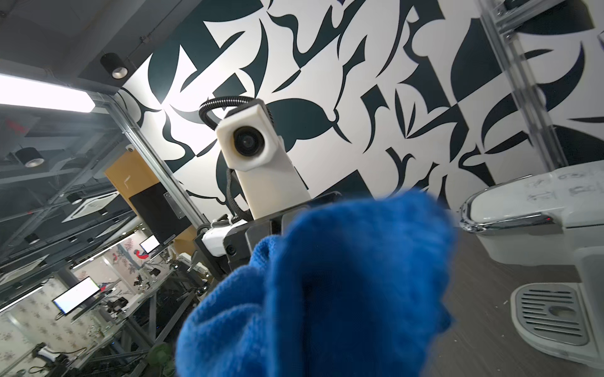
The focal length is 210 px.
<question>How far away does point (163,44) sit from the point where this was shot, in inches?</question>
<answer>24.0 inches or so.</answer>
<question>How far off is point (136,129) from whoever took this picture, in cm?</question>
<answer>The camera is 67.2 centimeters from point (136,129).</answer>
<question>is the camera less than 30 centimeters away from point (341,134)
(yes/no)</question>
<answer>no</answer>
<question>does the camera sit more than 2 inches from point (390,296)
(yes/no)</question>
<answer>yes</answer>
